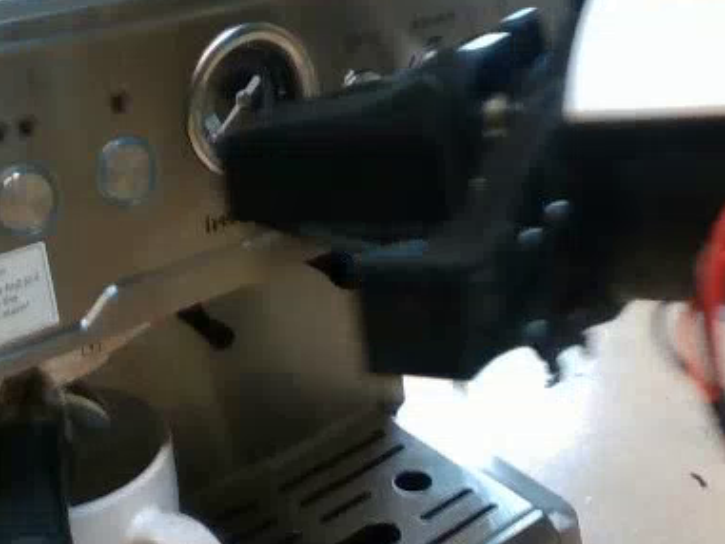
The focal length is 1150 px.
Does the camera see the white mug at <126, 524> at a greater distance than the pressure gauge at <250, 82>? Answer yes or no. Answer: yes
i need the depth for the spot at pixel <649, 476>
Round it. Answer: Close to 64 centimeters.
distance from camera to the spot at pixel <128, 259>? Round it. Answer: Around 33 centimeters.
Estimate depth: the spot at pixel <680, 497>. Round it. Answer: 62 centimeters or so.
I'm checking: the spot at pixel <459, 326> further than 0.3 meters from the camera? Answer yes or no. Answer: no
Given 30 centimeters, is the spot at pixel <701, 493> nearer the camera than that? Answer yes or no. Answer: no
